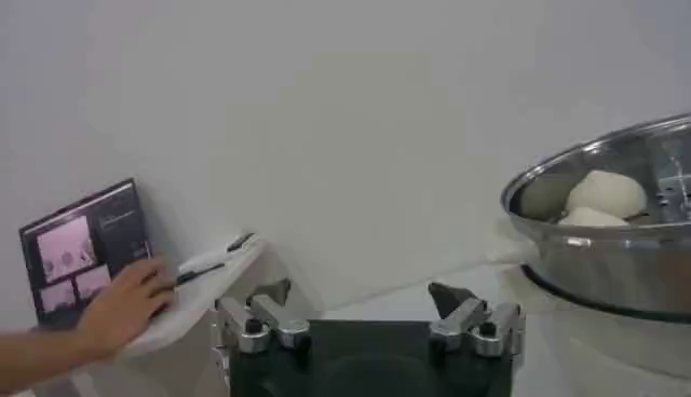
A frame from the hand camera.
[request] If I'm looking through this camera, how far away is pixel (187, 204)? In mm, please.
[reply] roughly 814mm
[request] Of pixel (668, 24) and pixel (81, 98), which lies nearer to the camera?
[reply] pixel (668, 24)
[request] Checking: how far is pixel (668, 24) from pixel (120, 203)? In mm, please.
[reply] roughly 1083mm
[request] I want to know how far pixel (468, 217) is from the camera. In mm, please.
[reply] roughly 721mm
[request] Distance, pixel (468, 217) to pixel (460, 264)? In mm, please.
[reply] roughly 106mm
[request] Let me know the depth of pixel (120, 203). In mm, please.
[reply] roughly 801mm
[request] I want to know how far pixel (495, 70) is from the camera. In mm, please.
[reply] roughly 639mm
